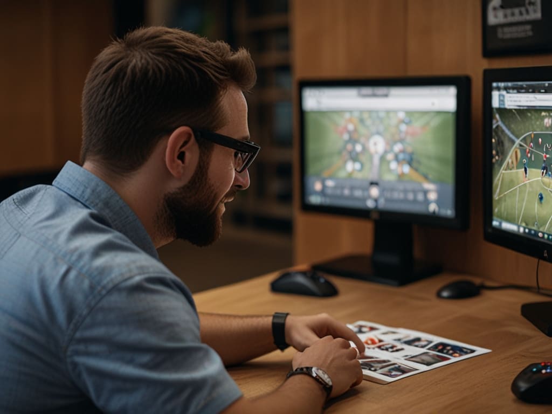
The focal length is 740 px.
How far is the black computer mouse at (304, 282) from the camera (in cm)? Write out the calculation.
Edge pixels: (270, 284), (338, 291)
Real span ≈ 18.5 cm
Apparent span = √((338 − 270)² + (291 − 284)²) = 68 px
Distance from the camera = focal length × real span ÷ apparent span = 740 × 18.5 ÷ 68 = 201.3 cm
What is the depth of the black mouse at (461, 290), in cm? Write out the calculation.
Edge pixels: (436, 291), (481, 288)
Real span ≈ 11.5 cm
Apparent span = √((481 − 436)² + (291 − 288)²) = 45 px
Distance from the camera = focal length × real span ÷ apparent span = 740 × 11.5 ÷ 45 = 189.1 cm
